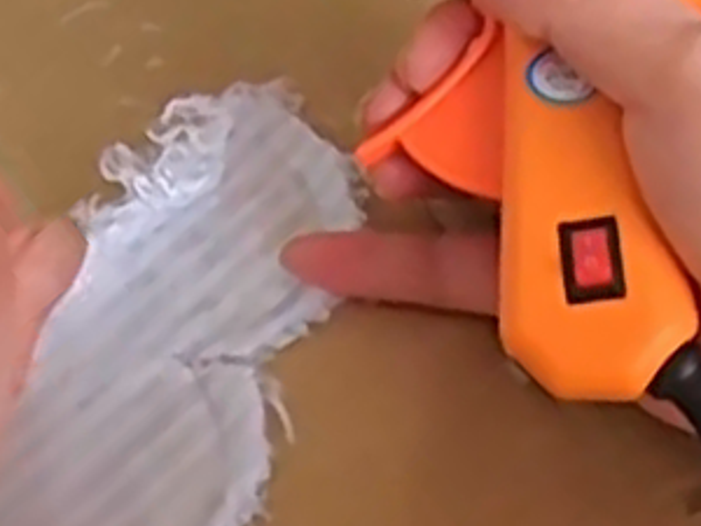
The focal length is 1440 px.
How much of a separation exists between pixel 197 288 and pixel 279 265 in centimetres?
1.8

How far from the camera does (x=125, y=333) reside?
12.13 inches

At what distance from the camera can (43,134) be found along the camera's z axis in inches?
13.48

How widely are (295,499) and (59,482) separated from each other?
4.6 centimetres

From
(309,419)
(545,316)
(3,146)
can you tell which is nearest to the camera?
(545,316)

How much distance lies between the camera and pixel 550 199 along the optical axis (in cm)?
26.3

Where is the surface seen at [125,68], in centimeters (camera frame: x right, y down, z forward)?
(-5.5, -4.7, 35.6)

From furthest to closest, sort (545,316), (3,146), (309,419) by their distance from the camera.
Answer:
(3,146) > (309,419) > (545,316)

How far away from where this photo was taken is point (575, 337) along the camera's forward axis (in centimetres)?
25.9

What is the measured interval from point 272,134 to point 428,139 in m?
0.066

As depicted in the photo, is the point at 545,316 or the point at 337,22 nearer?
the point at 545,316

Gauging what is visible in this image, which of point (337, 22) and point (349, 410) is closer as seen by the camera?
point (349, 410)

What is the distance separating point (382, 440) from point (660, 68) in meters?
0.095

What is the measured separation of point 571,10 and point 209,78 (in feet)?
0.403

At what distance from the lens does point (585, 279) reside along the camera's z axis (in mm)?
257

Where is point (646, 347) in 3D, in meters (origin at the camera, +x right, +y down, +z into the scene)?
(0.053, 0.015, 0.259)

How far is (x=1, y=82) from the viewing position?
355 mm

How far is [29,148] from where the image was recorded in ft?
1.118

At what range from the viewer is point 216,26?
358mm

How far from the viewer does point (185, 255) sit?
0.319 metres

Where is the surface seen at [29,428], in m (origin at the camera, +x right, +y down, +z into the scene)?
(-0.063, 0.033, 0.296)

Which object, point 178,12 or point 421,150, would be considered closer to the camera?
point 421,150
